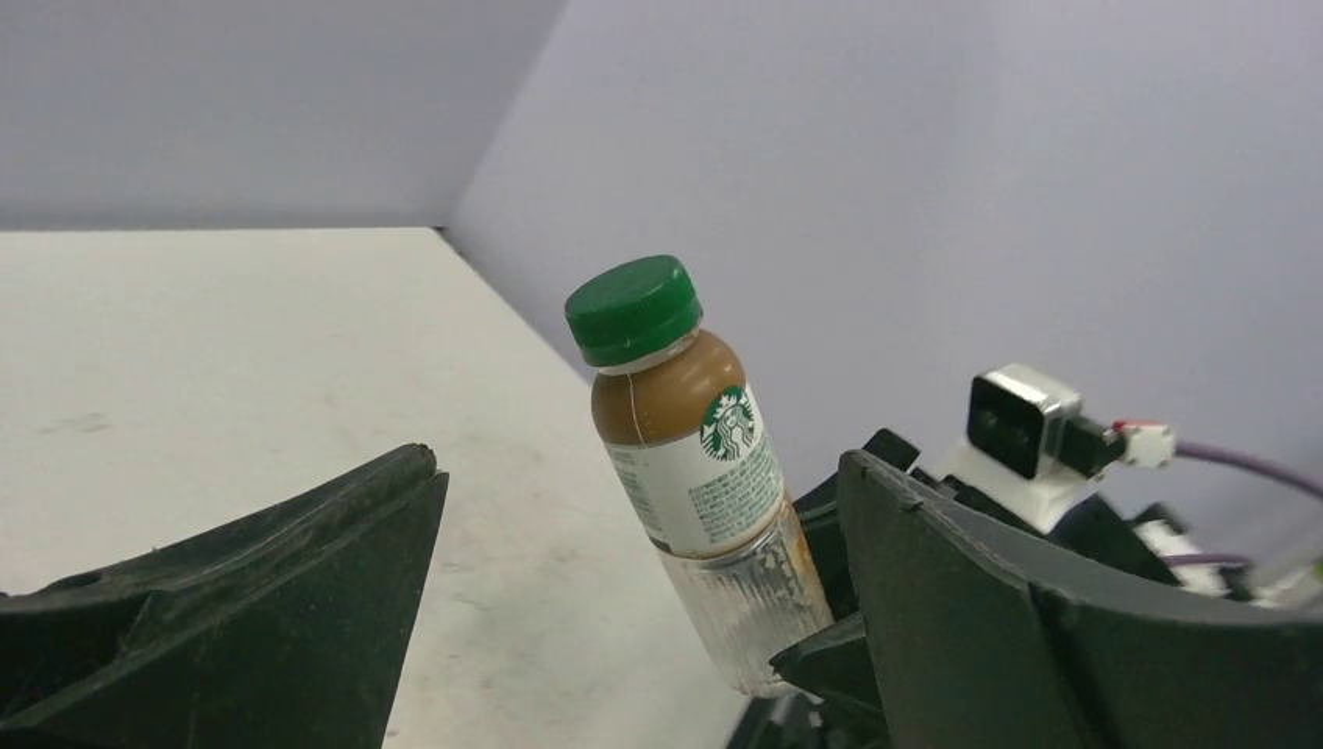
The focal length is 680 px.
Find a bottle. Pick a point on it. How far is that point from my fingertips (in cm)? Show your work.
Where the fingertips would meet: pixel (634, 460), depth ≈ 14.9 cm
Bottle: pixel (677, 417), depth ≈ 20.3 cm
Ahead = object depth − fingertip depth = 20.3 − 14.9 = 5.4 cm
Right of the fingertips ≈ 1.1 cm
Down from the fingertips ≈ -0.7 cm
Straight-line distance = √(ahead² + right² + down²) = √(5.4² + 1.1² + (-0.7)²) = 5.6 cm
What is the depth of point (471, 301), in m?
0.87
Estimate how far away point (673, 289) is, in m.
0.20
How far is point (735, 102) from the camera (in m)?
0.79
